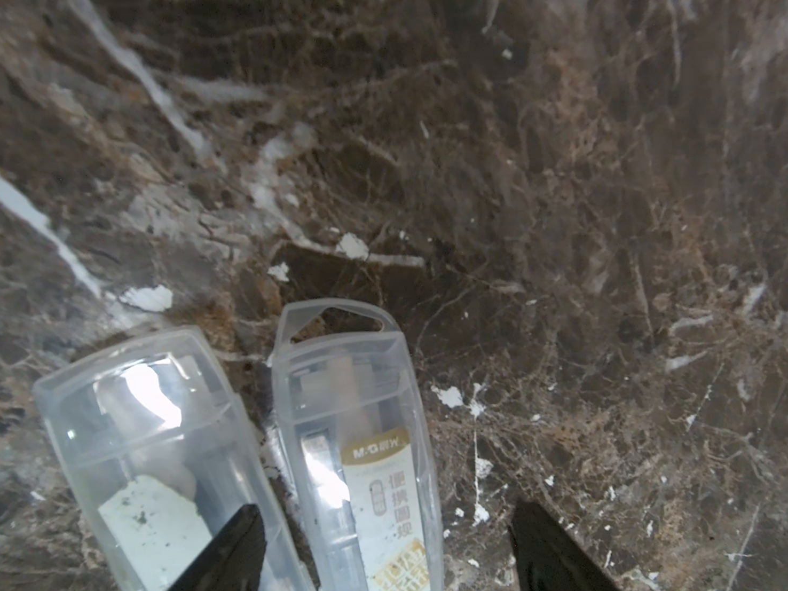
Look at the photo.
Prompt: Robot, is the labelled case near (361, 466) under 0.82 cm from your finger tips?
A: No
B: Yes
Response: A

